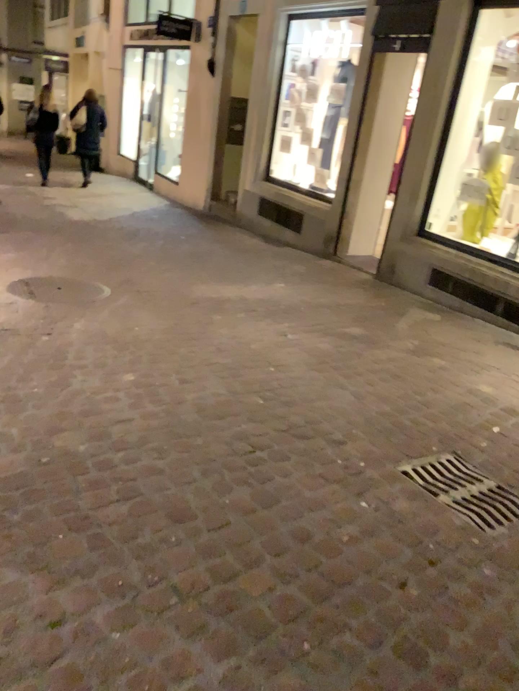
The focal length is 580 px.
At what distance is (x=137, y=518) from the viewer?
1.92 metres

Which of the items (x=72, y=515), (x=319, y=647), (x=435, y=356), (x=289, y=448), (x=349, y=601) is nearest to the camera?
(x=319, y=647)

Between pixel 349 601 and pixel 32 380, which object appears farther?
pixel 32 380

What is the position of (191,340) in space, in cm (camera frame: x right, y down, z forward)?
(-41, 1, 355)

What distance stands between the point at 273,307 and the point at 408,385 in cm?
145

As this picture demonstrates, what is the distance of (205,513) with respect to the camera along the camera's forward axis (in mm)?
1998

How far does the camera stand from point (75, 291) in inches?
164

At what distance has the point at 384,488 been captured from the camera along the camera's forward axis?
90.4 inches

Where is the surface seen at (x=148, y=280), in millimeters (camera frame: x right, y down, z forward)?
(-893, -466, 4684)

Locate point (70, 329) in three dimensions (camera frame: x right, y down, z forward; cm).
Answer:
(-113, -5, 345)

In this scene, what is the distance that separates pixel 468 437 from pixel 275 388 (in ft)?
3.21

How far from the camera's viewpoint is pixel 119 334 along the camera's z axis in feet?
11.4

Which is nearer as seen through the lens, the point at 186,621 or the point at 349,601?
the point at 186,621

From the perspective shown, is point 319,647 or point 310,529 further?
point 310,529

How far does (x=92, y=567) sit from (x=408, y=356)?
2562 millimetres

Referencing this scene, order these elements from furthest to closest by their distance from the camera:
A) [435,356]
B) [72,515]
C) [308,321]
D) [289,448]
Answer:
[308,321], [435,356], [289,448], [72,515]

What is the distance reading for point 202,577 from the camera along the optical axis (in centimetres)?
171

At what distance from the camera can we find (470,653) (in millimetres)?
1577

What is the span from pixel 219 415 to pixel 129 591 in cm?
111

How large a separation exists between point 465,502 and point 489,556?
0.32 metres

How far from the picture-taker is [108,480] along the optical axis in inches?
82.1

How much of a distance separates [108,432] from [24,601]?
2.99ft

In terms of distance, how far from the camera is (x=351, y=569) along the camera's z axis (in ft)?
5.98
